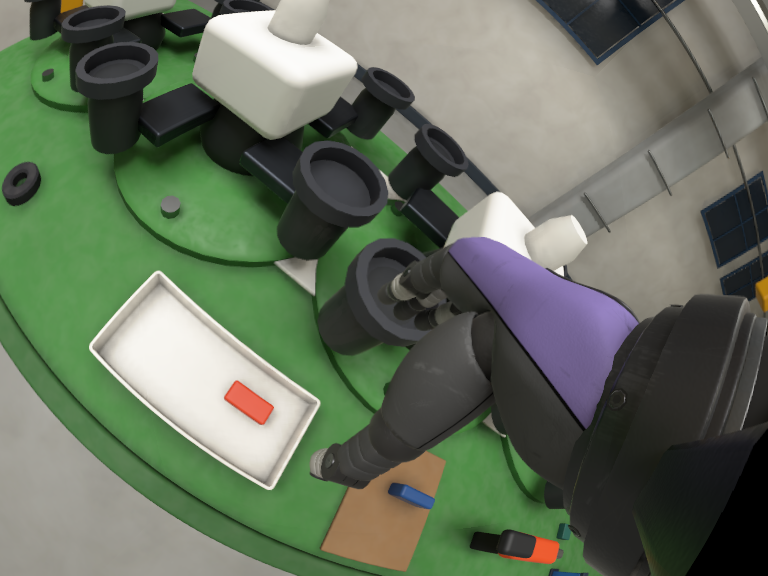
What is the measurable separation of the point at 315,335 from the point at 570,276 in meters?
4.08

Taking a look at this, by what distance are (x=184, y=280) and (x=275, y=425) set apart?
1.003 feet

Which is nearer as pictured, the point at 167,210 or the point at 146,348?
the point at 146,348

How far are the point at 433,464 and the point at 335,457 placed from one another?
60.8 centimetres

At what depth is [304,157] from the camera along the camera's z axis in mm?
407

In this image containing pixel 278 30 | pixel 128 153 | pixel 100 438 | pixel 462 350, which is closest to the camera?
pixel 462 350

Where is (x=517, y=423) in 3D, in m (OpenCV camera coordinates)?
(0.030, 0.030, 0.061)

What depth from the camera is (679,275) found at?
284.1cm

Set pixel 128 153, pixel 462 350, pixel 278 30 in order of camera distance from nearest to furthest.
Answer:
1. pixel 462 350
2. pixel 278 30
3. pixel 128 153

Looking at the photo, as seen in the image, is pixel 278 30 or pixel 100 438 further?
pixel 278 30

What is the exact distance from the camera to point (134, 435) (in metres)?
0.34

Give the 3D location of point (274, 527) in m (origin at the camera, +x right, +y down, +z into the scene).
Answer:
(-0.185, 0.405, 0.396)

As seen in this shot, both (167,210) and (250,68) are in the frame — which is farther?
(167,210)

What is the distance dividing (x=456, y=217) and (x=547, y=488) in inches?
31.08

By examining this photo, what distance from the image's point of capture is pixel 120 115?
32.9cm

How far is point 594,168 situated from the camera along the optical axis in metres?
2.66

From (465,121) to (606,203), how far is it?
1702 mm

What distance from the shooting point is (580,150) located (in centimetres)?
260.7

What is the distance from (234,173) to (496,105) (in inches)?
119.57

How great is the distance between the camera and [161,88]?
1.807 ft

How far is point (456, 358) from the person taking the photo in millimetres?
79

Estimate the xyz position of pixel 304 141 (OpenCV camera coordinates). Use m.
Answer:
(-0.213, -0.393, 0.756)

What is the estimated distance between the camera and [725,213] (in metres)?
1.97
